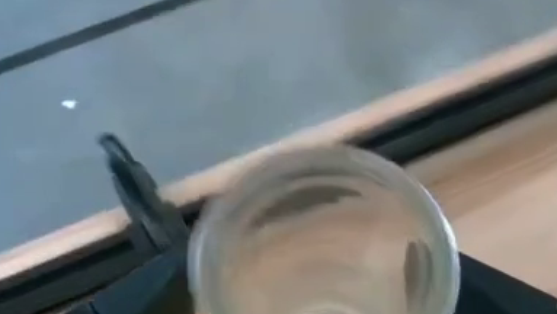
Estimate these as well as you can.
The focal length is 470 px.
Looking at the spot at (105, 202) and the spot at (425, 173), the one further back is the spot at (105, 202).
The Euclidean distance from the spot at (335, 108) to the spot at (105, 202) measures 22 inches.
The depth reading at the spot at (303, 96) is 44 inches.
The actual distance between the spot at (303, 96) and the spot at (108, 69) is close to 20 inches.
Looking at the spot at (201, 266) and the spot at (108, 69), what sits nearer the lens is the spot at (201, 266).
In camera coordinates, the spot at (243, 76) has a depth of 45 inches.
